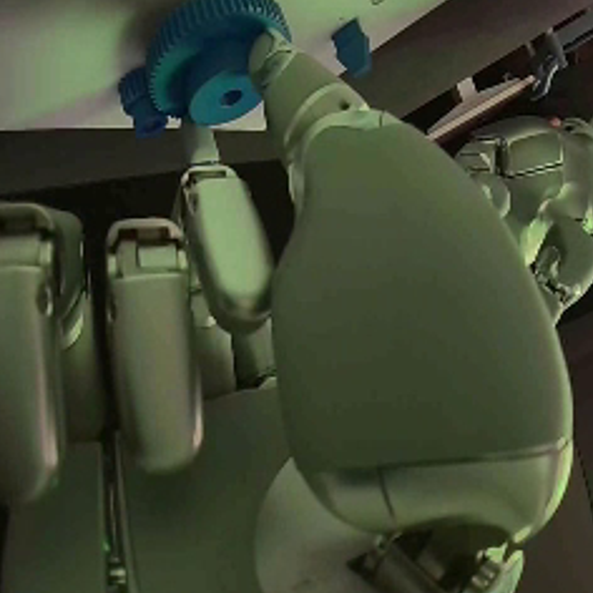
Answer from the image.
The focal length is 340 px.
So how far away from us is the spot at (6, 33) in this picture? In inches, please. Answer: 2.7 inches
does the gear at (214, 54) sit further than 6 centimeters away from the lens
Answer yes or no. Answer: yes
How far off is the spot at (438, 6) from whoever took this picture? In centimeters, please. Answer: 19.4 centimeters
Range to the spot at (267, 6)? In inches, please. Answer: 4.2 inches
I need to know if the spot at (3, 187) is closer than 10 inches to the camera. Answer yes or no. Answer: yes
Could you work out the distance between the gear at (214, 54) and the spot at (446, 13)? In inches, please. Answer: 8.4 inches
